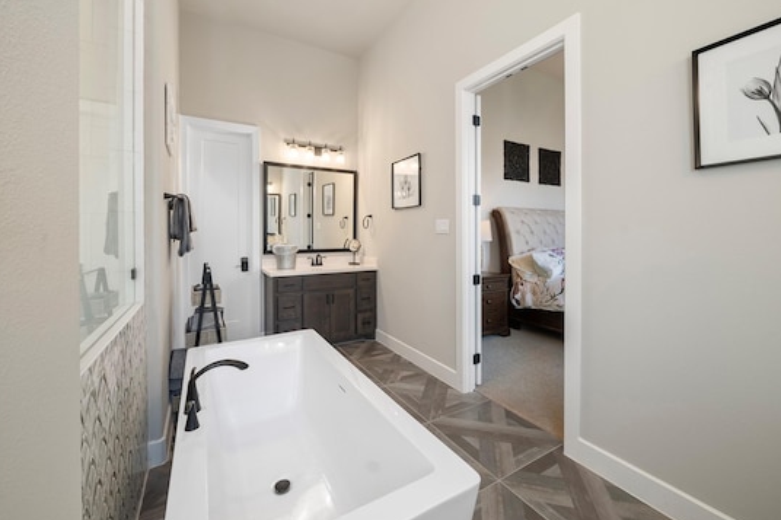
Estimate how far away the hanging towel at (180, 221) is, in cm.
201.0
